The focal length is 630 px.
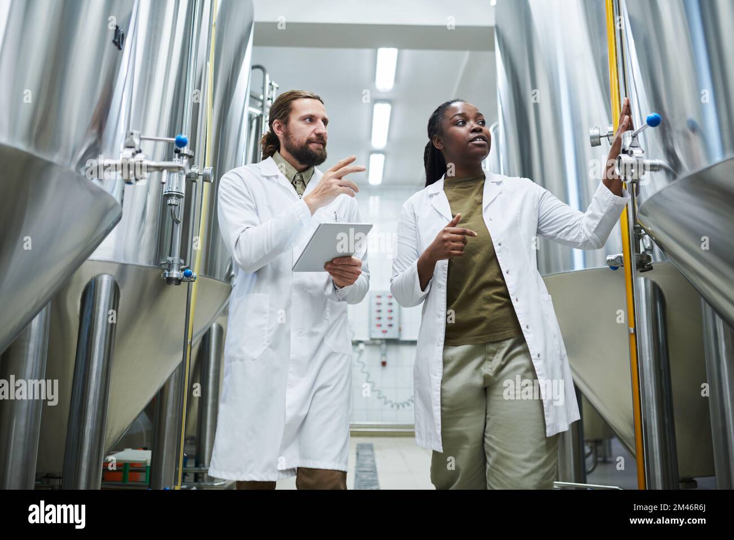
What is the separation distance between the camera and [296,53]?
5.48m

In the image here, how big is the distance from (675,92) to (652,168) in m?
0.18

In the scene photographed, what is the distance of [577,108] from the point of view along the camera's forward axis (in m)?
2.53

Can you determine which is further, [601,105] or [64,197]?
[601,105]

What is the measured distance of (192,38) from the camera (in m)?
2.42

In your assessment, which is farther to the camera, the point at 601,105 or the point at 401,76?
the point at 401,76

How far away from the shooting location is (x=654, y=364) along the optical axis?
2.18 m

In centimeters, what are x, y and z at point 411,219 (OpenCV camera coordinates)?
(13, -15, 188)

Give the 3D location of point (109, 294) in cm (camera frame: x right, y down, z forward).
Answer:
(-85, 8, 209)

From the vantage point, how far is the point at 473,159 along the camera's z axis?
1850 mm

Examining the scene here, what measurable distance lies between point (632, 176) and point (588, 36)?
1.25 metres

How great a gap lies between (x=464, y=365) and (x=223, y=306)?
1824 millimetres

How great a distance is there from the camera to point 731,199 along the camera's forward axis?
1364 mm

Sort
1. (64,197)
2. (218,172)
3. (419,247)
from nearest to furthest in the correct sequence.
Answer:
(64,197), (419,247), (218,172)

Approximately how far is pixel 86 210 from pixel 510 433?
3.84ft

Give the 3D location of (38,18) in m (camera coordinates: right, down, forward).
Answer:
(-0.67, -0.51, 1.29)

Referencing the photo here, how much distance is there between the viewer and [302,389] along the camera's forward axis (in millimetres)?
1688

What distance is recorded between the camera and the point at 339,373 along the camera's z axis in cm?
175

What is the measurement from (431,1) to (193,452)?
149 inches

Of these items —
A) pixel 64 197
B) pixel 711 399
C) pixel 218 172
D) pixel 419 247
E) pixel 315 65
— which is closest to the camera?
pixel 64 197

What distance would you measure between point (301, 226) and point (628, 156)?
0.84 metres

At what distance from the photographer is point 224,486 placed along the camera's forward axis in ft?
12.3

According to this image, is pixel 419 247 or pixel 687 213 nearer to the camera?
pixel 687 213
